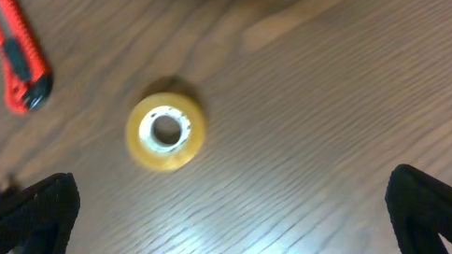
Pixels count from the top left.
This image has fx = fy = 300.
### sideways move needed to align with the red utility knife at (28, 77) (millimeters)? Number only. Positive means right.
-149

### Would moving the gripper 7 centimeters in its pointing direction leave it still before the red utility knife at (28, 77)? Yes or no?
yes

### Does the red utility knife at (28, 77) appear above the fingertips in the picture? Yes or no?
yes

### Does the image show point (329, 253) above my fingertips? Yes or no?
no

